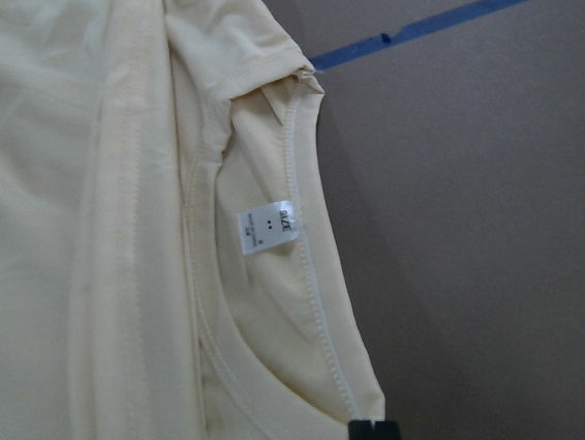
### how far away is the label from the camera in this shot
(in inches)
8.9in

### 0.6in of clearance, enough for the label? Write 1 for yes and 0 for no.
0

